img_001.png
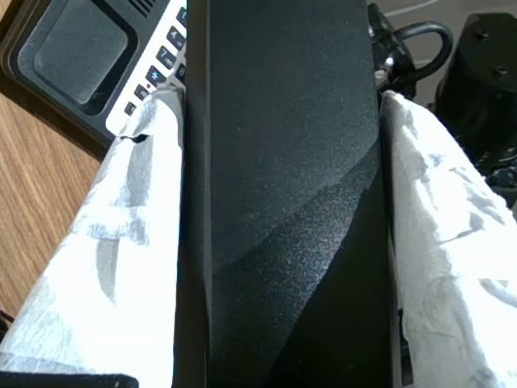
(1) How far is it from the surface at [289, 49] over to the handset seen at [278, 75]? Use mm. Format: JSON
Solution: {"value_mm": 6}
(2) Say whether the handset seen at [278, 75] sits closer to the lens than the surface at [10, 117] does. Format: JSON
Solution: {"value": true}
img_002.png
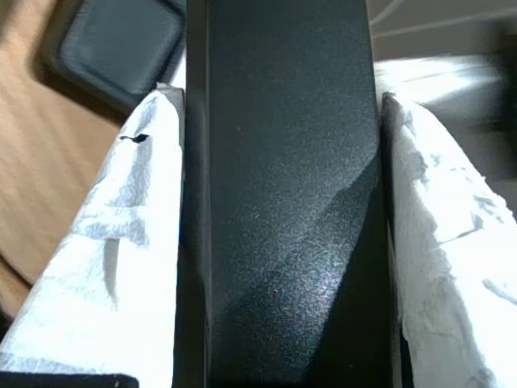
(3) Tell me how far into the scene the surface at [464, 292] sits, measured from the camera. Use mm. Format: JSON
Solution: {"value_mm": 76}
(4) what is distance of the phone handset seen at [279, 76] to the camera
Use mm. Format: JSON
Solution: {"value_mm": 107}
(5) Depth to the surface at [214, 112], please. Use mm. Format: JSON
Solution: {"value_mm": 102}
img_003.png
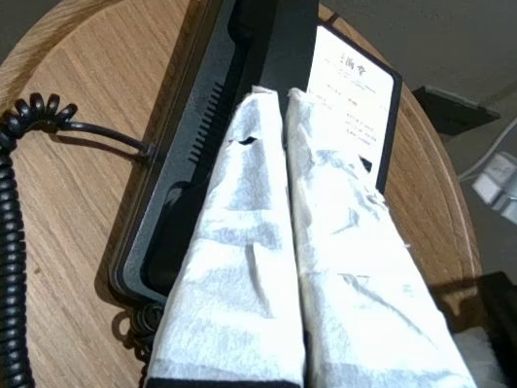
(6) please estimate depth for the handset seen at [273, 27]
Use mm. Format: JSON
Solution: {"value_mm": 348}
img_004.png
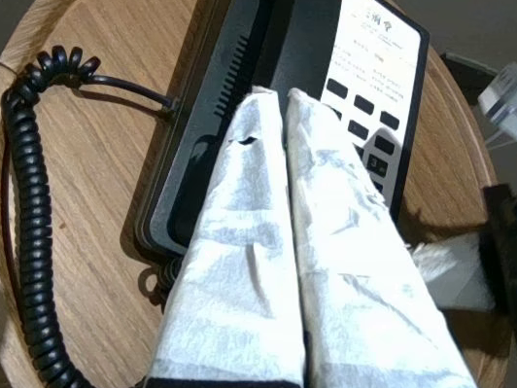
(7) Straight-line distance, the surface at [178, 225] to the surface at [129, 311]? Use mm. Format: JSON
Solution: {"value_mm": 53}
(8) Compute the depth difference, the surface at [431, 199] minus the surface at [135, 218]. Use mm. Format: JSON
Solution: {"value_mm": 170}
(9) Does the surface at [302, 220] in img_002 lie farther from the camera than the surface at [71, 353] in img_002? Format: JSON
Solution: {"value": true}
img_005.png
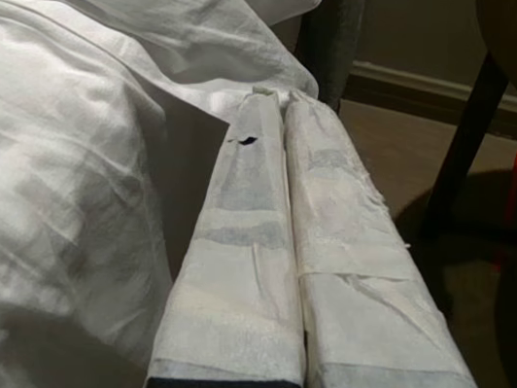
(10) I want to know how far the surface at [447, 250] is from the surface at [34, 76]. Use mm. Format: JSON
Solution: {"value_mm": 728}
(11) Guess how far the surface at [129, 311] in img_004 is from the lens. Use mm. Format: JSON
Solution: {"value_mm": 324}
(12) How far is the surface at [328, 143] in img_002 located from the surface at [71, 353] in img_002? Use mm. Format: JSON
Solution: {"value_mm": 54}
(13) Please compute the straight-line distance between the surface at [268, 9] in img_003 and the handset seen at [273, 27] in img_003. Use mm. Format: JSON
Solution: {"value_mm": 15}
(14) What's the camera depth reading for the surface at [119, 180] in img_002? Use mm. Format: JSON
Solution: {"value_mm": 89}
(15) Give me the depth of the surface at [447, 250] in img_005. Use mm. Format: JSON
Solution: {"value_mm": 890}
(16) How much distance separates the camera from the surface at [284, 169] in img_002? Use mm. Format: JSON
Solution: {"value_mm": 101}
